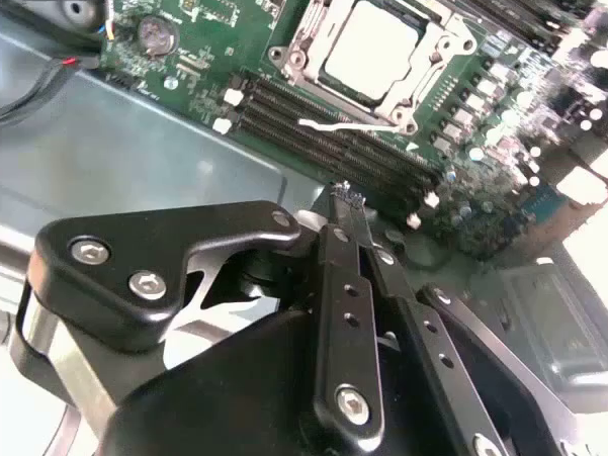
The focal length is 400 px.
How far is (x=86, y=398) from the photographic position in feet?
0.216

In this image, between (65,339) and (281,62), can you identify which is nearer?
(65,339)

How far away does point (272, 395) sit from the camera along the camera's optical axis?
0.216 ft

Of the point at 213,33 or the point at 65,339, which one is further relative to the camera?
the point at 213,33

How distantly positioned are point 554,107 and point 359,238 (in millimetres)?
103

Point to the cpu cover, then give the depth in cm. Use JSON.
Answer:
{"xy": [416, 76], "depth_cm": 15.5}

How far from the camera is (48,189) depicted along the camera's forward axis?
178mm

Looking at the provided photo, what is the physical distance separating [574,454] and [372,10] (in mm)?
143

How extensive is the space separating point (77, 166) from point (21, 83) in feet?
0.133

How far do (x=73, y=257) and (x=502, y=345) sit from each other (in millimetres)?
100

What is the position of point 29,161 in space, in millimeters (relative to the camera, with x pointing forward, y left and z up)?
(178, 122, 30)

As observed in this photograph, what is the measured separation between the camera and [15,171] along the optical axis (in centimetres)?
17.5

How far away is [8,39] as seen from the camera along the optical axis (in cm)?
16.6

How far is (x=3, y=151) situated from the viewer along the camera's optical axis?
17.5 centimetres

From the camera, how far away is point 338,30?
0.485 feet

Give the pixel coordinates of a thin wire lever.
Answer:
(353, 126)

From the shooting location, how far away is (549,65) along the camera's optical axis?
0.497 ft

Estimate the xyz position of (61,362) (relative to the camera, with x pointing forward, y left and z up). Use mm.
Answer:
(71, 43, -24)

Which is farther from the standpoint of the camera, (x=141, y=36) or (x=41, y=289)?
(x=141, y=36)
